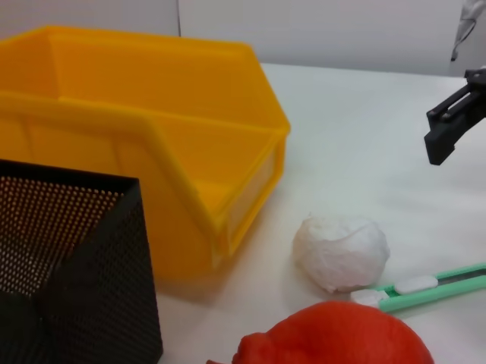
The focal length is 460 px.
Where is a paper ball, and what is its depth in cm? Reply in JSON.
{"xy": [343, 252], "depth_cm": 26.4}
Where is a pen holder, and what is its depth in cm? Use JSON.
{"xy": [78, 303], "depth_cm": 16.1}
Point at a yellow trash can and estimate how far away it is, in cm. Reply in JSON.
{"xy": [179, 114], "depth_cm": 36.8}
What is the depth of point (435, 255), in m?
0.31
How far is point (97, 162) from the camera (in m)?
0.26
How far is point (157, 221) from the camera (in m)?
0.26
